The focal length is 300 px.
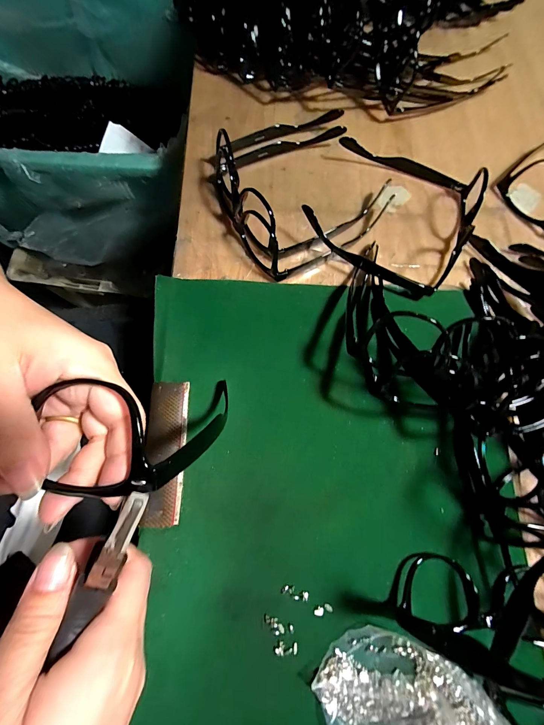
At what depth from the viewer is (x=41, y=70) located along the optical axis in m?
0.708

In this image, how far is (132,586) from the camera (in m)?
0.139

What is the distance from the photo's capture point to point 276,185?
339 millimetres

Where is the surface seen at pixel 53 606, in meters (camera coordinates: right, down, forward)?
(-0.089, 0.100, 0.123)

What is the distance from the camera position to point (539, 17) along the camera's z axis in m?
0.421

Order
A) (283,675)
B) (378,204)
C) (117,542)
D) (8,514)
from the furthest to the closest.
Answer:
(378,204) → (8,514) → (283,675) → (117,542)

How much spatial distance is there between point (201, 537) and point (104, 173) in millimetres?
562

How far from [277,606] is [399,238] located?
362 mm

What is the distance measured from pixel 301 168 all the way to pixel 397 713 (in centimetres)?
49.1

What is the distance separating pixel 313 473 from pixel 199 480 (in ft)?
0.322

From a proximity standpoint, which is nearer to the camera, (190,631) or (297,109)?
(190,631)

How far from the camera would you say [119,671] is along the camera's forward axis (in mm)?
116

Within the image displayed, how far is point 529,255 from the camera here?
1.021 ft

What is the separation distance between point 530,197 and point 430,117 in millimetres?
154

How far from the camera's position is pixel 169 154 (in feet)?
1.651

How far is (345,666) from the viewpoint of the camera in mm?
223

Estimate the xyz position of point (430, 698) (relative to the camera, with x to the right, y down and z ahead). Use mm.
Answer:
(113, 240, 214)

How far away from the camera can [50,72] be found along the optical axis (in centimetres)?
70.9

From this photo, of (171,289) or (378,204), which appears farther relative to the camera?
(378,204)

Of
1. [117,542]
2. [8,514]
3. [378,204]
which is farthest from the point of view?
[378,204]

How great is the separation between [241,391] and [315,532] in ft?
0.440

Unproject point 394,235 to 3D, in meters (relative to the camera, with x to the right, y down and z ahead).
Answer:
(0.133, -0.138, 0.326)

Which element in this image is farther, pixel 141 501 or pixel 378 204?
pixel 378 204
